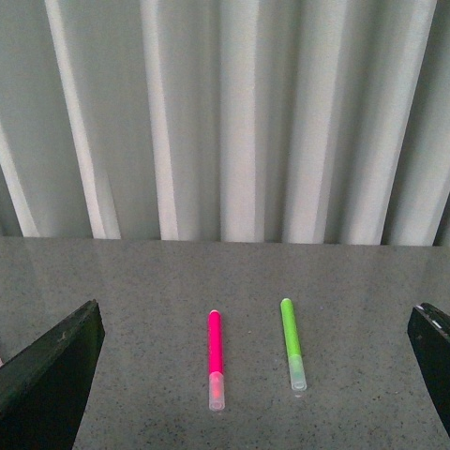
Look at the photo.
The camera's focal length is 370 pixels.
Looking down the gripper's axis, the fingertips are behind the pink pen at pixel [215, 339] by 23.8 cm.
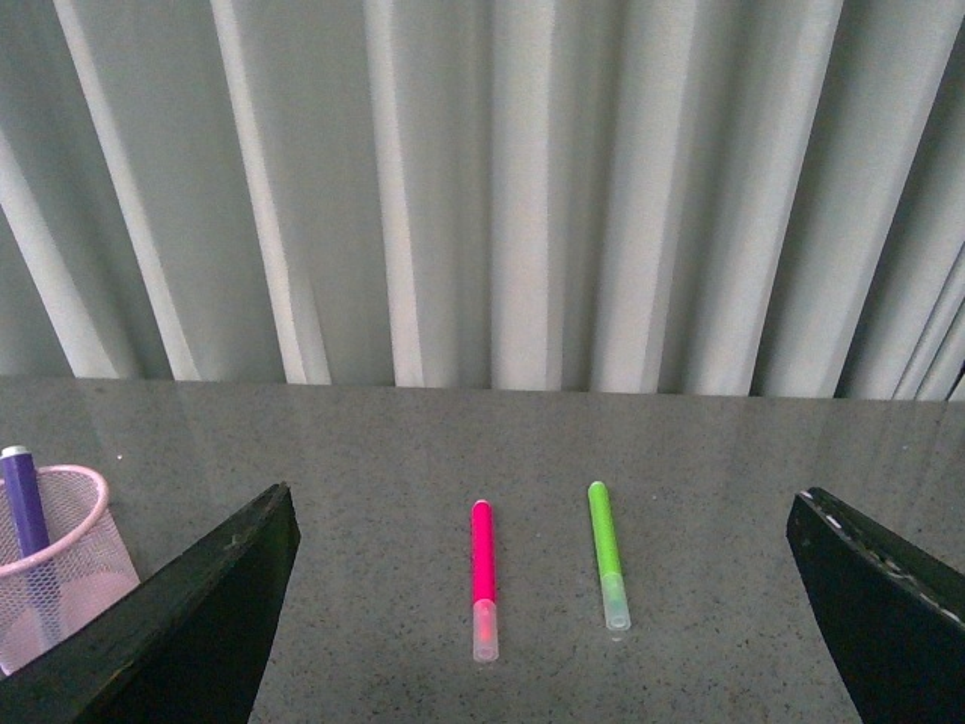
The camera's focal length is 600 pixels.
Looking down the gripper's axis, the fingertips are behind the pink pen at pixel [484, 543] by 24.0 cm.
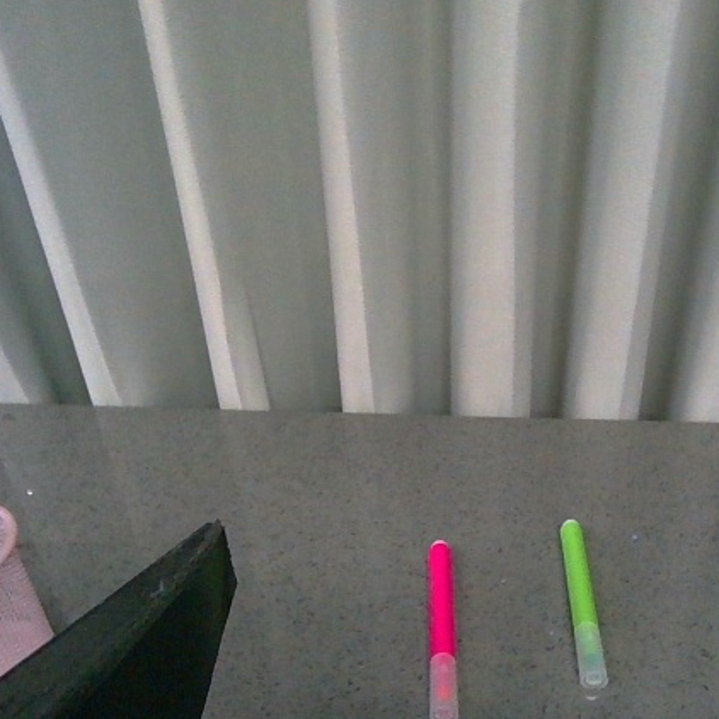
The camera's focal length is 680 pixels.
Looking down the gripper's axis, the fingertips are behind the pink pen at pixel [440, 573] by 25.5 cm.
